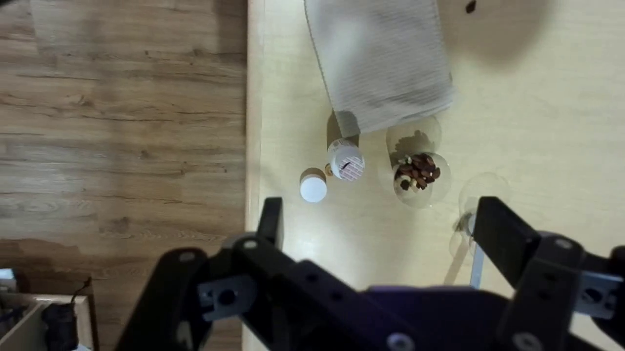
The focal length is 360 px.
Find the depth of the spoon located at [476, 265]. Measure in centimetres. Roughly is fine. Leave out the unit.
65

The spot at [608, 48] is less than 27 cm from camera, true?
No.

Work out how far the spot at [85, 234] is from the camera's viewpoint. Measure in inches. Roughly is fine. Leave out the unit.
57

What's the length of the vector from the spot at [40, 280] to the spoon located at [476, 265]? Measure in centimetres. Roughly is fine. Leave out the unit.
167

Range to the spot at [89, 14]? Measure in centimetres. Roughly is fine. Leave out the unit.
121

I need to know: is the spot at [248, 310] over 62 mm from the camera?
Yes.

